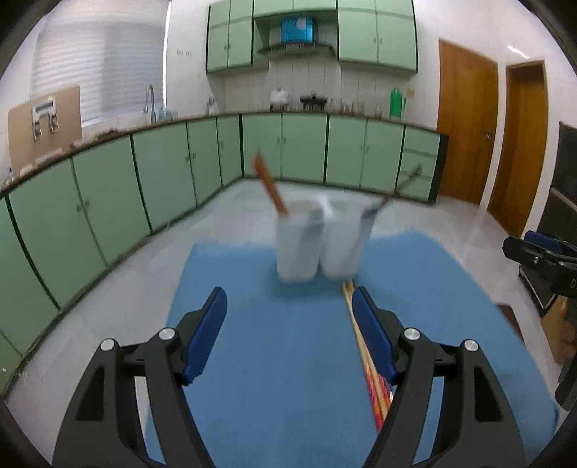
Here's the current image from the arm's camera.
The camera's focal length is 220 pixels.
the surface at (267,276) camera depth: 1.2 ft
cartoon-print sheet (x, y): no cartoon-print sheet in view
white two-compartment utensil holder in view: yep
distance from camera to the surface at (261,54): 6.0 ft
